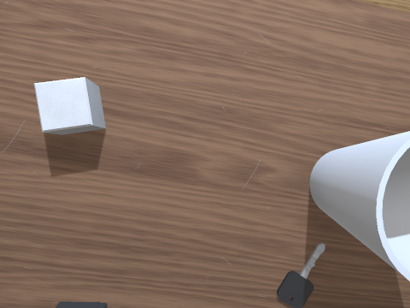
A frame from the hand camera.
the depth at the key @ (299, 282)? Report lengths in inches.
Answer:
approximately 9.7 in
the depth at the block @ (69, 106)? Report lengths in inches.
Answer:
approximately 8.3 in
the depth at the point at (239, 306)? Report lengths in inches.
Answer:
approximately 9.8 in
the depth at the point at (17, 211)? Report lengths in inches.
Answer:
approximately 9.5 in
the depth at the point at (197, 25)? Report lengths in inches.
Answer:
approximately 9.6 in
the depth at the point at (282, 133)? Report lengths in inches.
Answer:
approximately 9.8 in
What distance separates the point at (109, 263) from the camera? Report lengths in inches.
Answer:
approximately 9.6 in
